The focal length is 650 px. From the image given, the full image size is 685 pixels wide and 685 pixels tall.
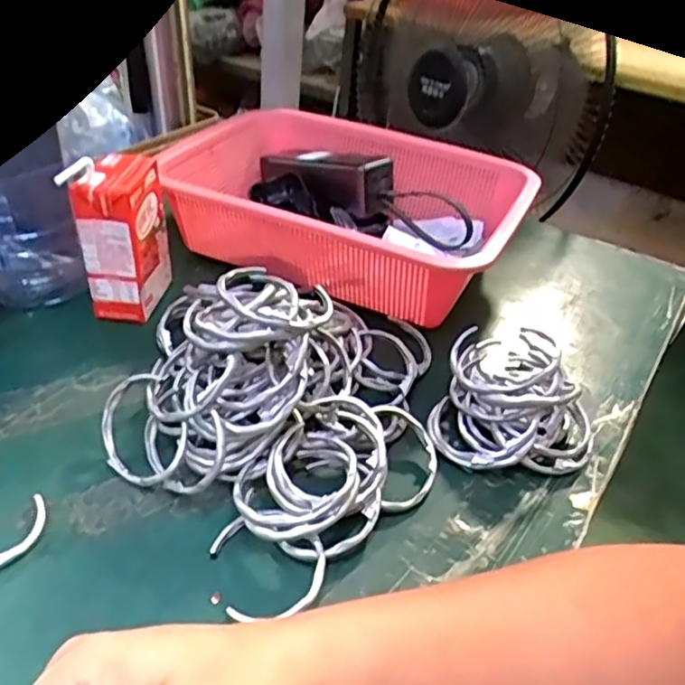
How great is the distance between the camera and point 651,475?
1386mm

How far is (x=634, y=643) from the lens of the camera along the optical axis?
25.3 centimetres

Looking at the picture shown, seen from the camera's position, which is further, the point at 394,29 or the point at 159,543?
the point at 394,29

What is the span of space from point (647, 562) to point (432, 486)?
0.124 m

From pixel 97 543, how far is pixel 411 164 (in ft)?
1.493

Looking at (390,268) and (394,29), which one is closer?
(390,268)

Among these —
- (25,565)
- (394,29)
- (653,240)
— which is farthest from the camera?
(653,240)

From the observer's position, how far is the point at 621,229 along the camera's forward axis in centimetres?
213.8

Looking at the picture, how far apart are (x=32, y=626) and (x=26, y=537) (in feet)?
0.164

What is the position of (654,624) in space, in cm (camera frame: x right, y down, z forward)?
(12.6, 11.4, 26.4)

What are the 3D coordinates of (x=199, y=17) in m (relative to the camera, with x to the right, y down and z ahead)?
(-0.408, -0.924, 1.852)

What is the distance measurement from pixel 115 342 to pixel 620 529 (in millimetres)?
1144

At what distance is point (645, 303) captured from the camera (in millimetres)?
571

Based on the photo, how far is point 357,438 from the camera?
0.393m

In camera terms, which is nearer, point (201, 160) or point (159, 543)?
point (159, 543)

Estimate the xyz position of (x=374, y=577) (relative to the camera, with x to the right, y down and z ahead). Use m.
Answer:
(0.017, 0.122, 0.340)

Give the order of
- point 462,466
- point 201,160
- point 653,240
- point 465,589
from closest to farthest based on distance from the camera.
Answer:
point 465,589, point 462,466, point 201,160, point 653,240

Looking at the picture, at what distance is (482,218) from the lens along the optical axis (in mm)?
595

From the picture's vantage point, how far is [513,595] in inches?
10.63

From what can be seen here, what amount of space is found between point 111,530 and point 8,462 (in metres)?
0.085

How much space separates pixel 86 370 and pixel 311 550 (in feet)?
0.703

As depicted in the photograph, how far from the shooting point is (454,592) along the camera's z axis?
10.57 inches

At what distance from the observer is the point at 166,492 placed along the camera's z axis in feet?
1.212
